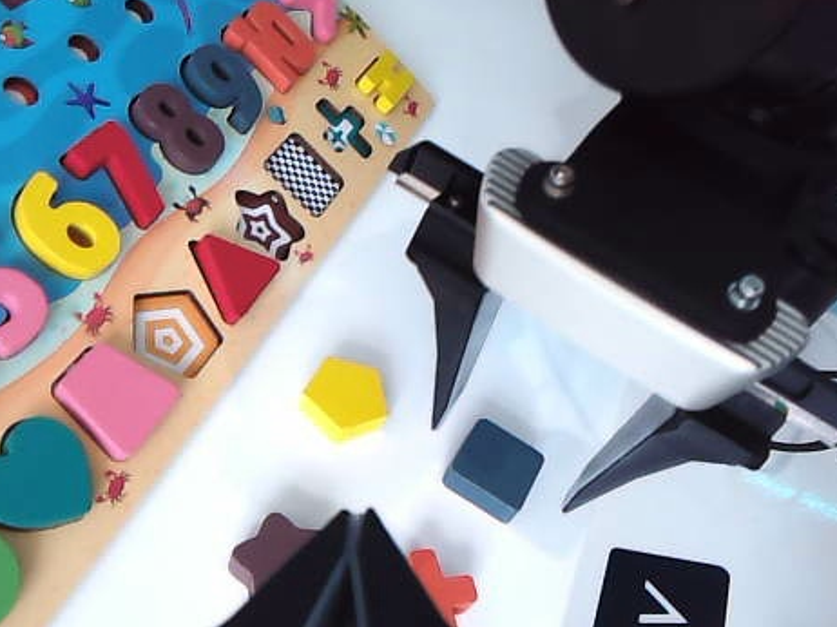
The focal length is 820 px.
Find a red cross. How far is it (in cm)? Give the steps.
Location: (452, 595)
Edge pixels: (425, 550), (465, 610)
Size in the image = sqrt((465 - 425)^2 + (610 - 550)^2) = 72 px
Actual size: about 2.6 cm
Depth = focal length * actual size / size in the image = 820 * 2.6 / 72 = 29.6 cm
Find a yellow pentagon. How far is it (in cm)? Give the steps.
Location: (343, 397)
Edge pixels: (319, 369), (378, 428)
Size in the image = sqrt((378 - 319)^2 + (428 - 369)^2) = 83 px
Actual size: about 3.5 cm
Depth = focal length * actual size / size in the image = 820 * 3.5 / 83 = 34.6 cm
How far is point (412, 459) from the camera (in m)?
0.348
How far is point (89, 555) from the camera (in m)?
0.278
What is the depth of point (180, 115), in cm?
35.5
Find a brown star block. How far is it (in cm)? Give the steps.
Location: (279, 540)
Edge pixels: (238, 576), (293, 524)
Size in the image = sqrt((293 - 238)^2 + (576 - 524)^2) = 76 px
Actual size: about 2.8 cm
Depth = focal length * actual size / size in the image = 820 * 2.8 / 76 = 30.2 cm
